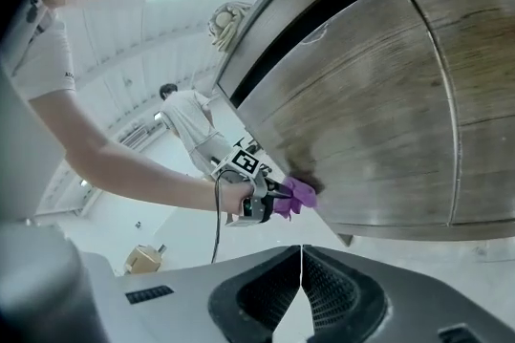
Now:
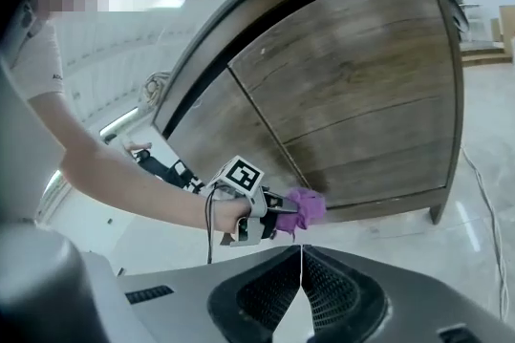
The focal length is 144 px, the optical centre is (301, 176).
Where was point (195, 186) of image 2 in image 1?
hidden
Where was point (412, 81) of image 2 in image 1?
out of view
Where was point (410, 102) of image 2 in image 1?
out of view
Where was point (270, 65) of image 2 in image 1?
out of view
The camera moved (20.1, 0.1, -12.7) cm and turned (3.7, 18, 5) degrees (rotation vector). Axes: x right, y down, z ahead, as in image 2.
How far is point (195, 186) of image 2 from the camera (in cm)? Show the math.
Same point in image 1: hidden, so can't triangulate
Depth ≈ 190.2 cm
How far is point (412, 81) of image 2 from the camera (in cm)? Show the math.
Same point in image 1: out of view, so can't triangulate
Depth ≈ 17.4 cm
